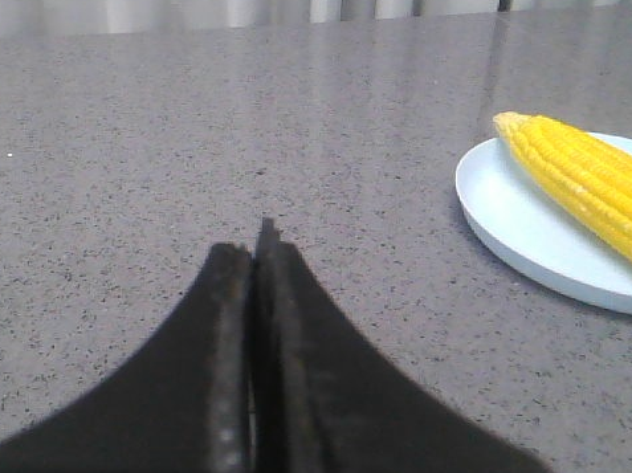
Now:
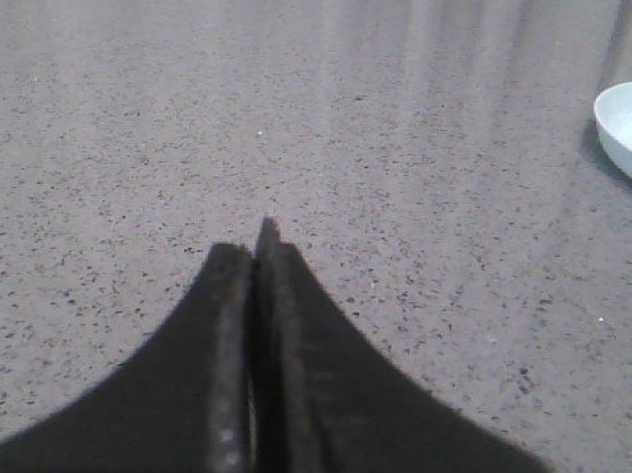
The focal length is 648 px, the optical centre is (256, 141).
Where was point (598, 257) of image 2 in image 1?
[453, 332]
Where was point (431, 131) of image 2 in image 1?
[323, 204]
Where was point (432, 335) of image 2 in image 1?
hidden
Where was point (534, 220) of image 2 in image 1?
[405, 298]
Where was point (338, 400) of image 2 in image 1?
on the gripper
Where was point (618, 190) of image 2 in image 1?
[475, 254]
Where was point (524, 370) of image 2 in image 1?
hidden
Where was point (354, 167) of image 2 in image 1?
hidden
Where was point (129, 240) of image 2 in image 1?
[58, 371]
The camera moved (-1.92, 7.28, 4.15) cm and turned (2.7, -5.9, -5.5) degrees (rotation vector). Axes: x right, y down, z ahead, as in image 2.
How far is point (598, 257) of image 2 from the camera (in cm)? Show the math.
In image 1: (453, 332)
Lens distortion: small
Corrected for the turn = (453, 332) rotated by (-2.7, 5.9, 5.5) degrees = (510, 396)
Disparity in y = 396 − 257 = 139 px
Pixels from centre = 396 − 141 = 255 px
Depth = (focal length × move down − pixels from centre × move ahead) / disparity = (648 × 7.28 − 255 × 4.15) / 139 = (4717.44 − 1058.25) / 139 = 3659.19 / 139 = 26.3 cm
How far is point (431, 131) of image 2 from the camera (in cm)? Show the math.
In image 1: (323, 204)
Lens distortion: small
Corrected for the turn = (323, 204) rotated by (-2.7, 5.9, 5.5) degrees = (384, 246)
Disparity in y = 246 − 131 = 115 px
Pixels from centre = 246 − 141 = 105 px
Depth = (focal length × move down − pixels from centre × move ahead) / disparity = (648 × 7.28 − 105 × 4.15) / 115 = (4717.44 − 435.75) / 115 = 4281.69 / 115 = 37.2 cm
